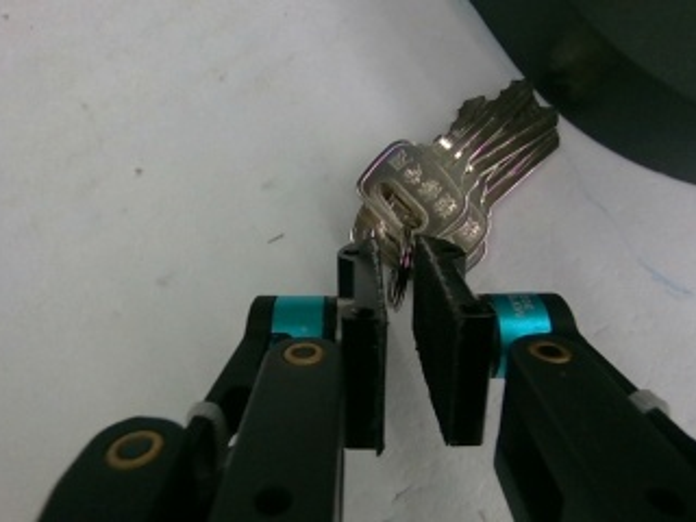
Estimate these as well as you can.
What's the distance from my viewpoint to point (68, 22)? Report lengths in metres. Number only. 0.141
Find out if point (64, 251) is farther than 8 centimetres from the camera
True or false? true
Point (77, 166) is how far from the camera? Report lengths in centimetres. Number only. 13.4
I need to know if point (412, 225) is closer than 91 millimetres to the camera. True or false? false
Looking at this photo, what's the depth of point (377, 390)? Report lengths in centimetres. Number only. 7.2
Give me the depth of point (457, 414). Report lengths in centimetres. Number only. 7.4
